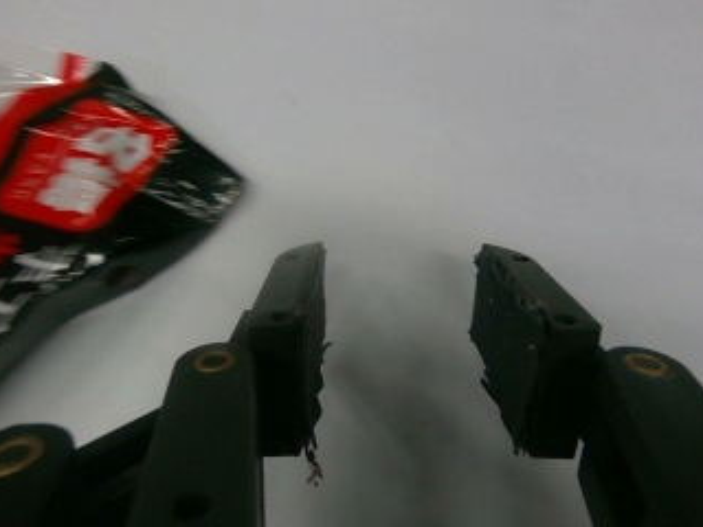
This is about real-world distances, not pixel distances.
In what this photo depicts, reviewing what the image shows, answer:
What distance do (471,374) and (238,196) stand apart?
8.1 centimetres

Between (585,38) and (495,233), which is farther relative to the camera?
(585,38)

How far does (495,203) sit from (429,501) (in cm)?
8.1

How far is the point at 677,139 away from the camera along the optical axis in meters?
0.148

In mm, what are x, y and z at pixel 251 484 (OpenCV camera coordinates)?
(-10, 23, 49)

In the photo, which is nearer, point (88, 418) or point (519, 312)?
point (519, 312)

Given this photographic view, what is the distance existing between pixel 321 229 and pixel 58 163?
0.234 feet

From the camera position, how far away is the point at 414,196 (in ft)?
0.457

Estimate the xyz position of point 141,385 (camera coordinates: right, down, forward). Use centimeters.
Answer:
(-5.1, 3.0, 11.6)

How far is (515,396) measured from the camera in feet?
0.257

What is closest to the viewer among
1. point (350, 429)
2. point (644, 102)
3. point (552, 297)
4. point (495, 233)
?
point (552, 297)

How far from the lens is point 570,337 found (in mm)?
69

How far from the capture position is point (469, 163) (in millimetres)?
145

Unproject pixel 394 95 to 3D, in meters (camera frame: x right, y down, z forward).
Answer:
(0.014, -0.055, 0.157)

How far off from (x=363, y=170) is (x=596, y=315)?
0.076 meters

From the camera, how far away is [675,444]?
0.053 m

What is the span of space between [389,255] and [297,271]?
0.048 m

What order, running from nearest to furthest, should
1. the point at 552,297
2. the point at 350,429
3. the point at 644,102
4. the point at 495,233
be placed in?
the point at 552,297, the point at 350,429, the point at 495,233, the point at 644,102

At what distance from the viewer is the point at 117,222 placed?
4.75 inches

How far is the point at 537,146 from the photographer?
14.7cm

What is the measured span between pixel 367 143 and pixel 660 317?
9.4 centimetres

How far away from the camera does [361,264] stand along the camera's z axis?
0.425 ft
